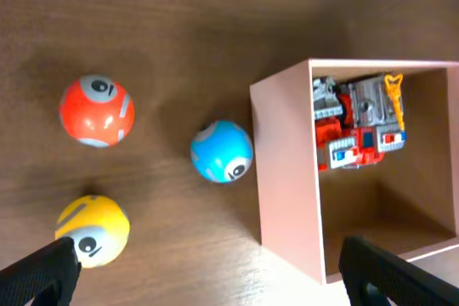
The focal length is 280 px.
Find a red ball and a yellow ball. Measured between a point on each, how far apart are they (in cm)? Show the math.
Red ball: pixel (96, 106), depth ≈ 21.0 cm
Yellow ball: pixel (93, 222), depth ≈ 21.1 cm
Gap in the image plane ≈ 8.9 cm
Depth gap = 21.1 - 21.0 = 0.1 cm
Straight-line distance = √(gap in the image plane² + depth gap²) = √(8.9² + 0.1²) = 8.9 cm
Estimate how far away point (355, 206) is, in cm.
36.2
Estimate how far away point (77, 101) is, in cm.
20.8
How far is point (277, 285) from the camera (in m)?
0.329
